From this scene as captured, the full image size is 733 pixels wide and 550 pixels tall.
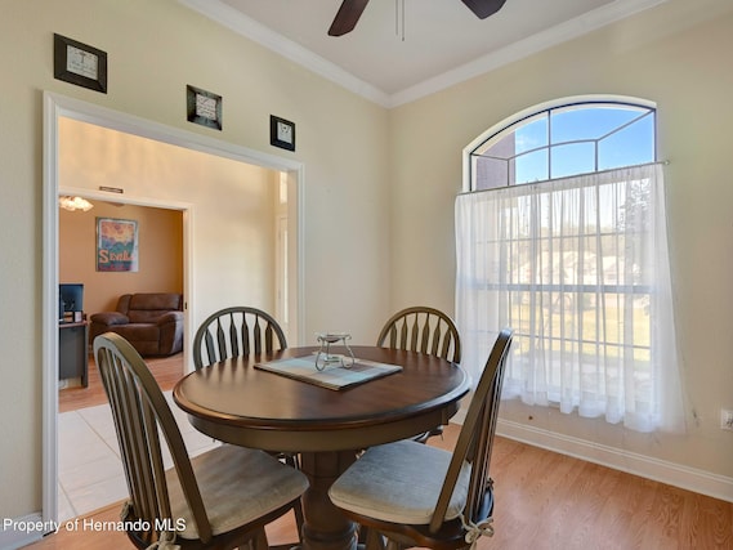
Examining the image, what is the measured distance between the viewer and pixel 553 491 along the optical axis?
2.15 m

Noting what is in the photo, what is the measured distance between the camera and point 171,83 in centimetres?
222

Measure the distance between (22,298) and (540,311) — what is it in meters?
2.85

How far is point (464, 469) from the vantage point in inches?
51.6

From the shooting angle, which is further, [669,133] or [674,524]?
[669,133]

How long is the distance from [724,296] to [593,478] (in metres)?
1.22

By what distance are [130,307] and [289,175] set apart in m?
4.95

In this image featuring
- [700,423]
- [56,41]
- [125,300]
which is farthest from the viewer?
[125,300]

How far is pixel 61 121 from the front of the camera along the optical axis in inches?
158

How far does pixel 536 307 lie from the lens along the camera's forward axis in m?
2.66

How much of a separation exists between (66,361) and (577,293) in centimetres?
479

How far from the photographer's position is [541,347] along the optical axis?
8.70ft

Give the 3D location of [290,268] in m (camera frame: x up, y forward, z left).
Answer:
(0.05, 2.95, 0.57)

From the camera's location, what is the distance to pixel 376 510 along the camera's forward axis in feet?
3.68

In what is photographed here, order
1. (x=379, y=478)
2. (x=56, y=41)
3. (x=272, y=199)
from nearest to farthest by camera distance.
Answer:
(x=379, y=478)
(x=56, y=41)
(x=272, y=199)

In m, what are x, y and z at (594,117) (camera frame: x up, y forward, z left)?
(1.03, 2.60, -1.50)

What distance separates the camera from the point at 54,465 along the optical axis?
1.81 meters

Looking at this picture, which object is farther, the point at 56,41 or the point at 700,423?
the point at 700,423

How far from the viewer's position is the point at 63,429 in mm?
3021

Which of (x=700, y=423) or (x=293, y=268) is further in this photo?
(x=293, y=268)

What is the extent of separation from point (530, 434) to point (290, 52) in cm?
319

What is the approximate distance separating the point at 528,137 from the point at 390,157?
48.0 inches

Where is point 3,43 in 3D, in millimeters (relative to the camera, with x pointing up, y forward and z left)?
(1002, 1690, 1571)
